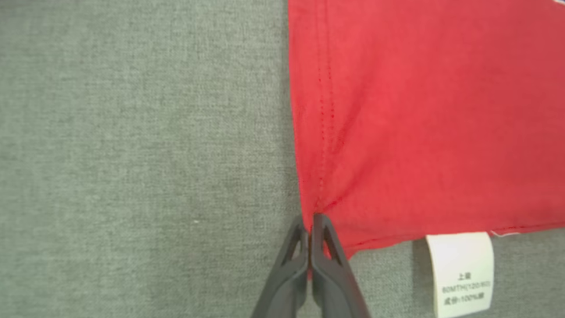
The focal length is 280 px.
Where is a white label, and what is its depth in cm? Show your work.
Location: (460, 274)
Edges: (458, 234), (467, 314)
Apparent span = sqrt((467 - 458)^2 + (314 - 234)^2) = 81 px
Real span: about 3.1 cm
Depth = focal length * real span / apparent span = 280 * 3.1 / 81 = 10.7 cm
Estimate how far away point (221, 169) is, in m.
0.105
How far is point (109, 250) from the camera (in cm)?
9.7
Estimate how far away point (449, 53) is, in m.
0.126
